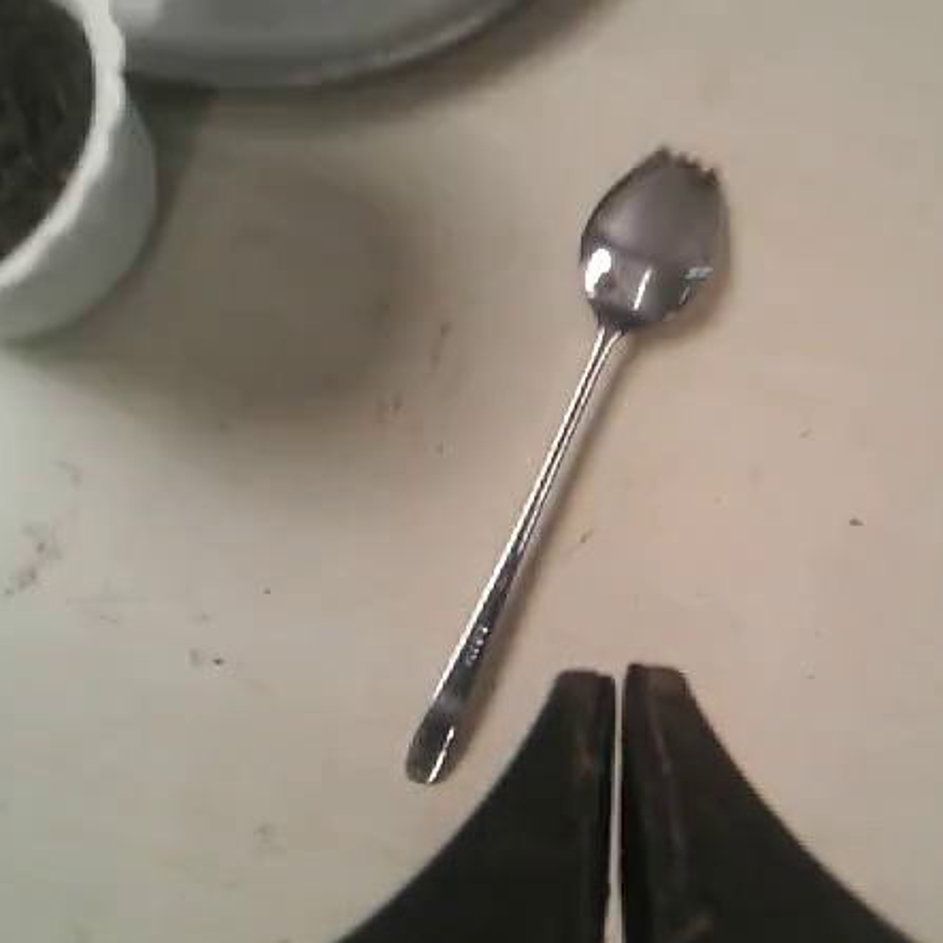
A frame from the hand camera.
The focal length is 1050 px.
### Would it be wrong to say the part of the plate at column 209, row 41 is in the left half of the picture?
no

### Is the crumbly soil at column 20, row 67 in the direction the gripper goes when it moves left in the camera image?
yes

